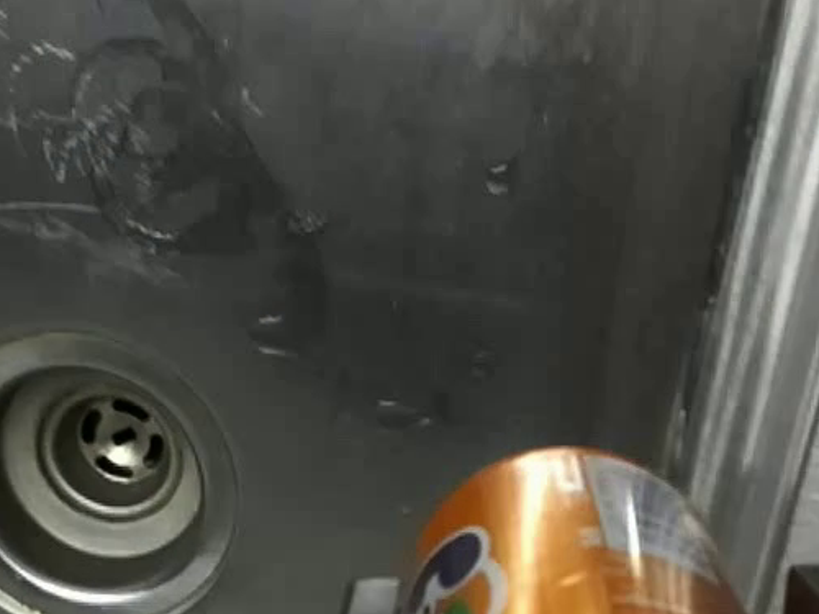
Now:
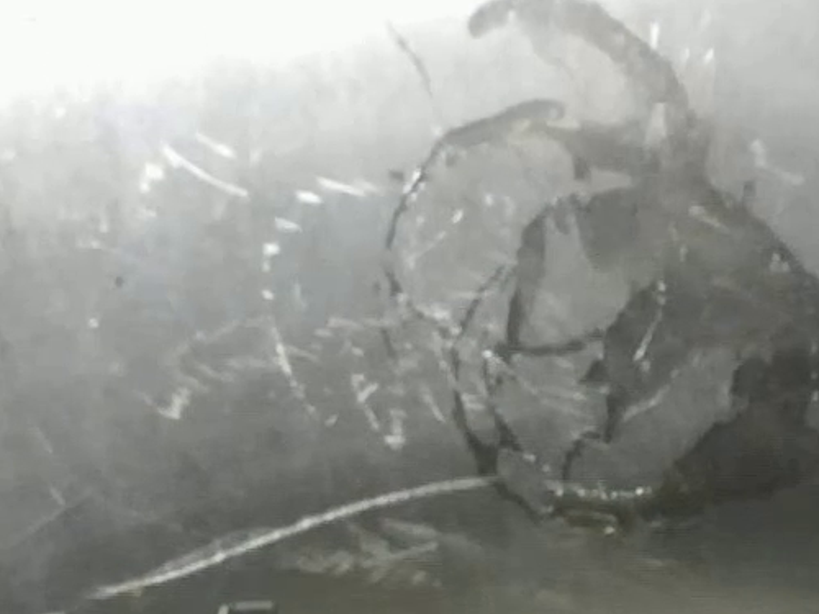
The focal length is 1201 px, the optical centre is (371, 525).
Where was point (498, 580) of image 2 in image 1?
[96, 260]
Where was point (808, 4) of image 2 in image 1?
[278, 33]
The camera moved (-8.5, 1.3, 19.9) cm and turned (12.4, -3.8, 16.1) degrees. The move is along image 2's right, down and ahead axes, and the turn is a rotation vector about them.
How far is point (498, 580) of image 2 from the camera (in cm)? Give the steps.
Same point in image 1: (96, 260)
Lens distortion: small
Corrected for the turn = (96, 260) rotated by (-12.4, 3.8, -16.1) degrees = (157, 595)
Disparity in x = 157 - 498 = -341 px
Pixels from centre = 157 - 371 = -214 px
Depth = (focal length × move right - pixels from centre × move ahead) / disparity = (1201 × (-8.5) - (-214) × 19.9) / (-341) = (-10208.5 - (-4258.6)) / (-341) = -5949.9 / (-341) = 17.4 cm
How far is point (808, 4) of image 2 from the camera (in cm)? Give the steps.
Same point in image 1: (278, 33)
Lens distortion: small
Corrected for the turn = (278, 33) rotated by (-12.4, 3.8, -16.1) degrees = (271, 345)
Disparity in x = 271 - 808 = -537 px
Pixels from centre = 271 - 371 = -100 px
Depth = (focal length × move right - pixels from centre × move ahead) / disparity = (1201 × (-8.5) - (-100) × 19.9) / (-537) = (-10208.5 - (-1990)) / (-537) = -8218.5 / (-537) = 15.3 cm
